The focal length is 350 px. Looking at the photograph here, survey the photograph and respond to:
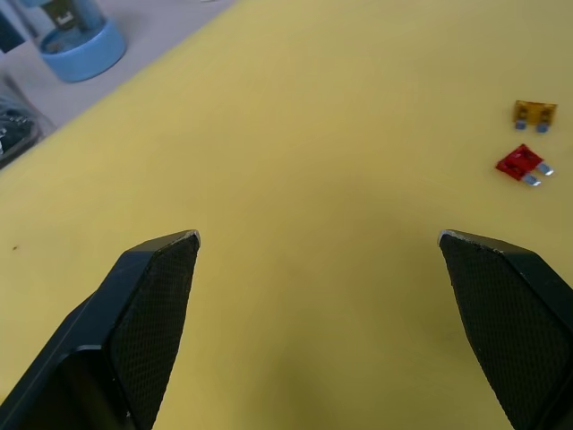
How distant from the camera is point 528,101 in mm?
205

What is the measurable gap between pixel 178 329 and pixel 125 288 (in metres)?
0.026

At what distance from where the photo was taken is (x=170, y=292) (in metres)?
0.078

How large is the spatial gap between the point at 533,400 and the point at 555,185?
0.144m

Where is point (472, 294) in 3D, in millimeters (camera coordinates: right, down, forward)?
(46, 20, 85)

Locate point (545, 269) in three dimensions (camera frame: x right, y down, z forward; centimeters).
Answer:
(5.2, 1.1, 6.9)

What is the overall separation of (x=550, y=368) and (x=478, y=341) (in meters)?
0.022

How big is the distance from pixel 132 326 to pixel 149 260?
0.014 m

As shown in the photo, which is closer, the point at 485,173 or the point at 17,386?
the point at 17,386

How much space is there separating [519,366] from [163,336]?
0.073 m

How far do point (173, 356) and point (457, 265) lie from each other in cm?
7.5

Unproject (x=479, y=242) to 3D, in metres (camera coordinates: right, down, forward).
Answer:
(0.047, 0.007, 0.085)

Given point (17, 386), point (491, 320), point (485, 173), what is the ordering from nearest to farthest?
1. point (17, 386)
2. point (491, 320)
3. point (485, 173)

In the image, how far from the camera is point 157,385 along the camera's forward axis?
0.234 feet

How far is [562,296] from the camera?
0.205 ft

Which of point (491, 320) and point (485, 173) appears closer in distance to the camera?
point (491, 320)

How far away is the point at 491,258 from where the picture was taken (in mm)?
77

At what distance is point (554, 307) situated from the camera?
2.38 inches

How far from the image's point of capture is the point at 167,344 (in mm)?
77

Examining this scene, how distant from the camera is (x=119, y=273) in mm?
67

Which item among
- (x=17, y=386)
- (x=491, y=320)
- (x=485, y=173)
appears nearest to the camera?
(x=17, y=386)

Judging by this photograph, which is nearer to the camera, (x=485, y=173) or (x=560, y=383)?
(x=560, y=383)

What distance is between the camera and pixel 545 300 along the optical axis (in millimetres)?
62
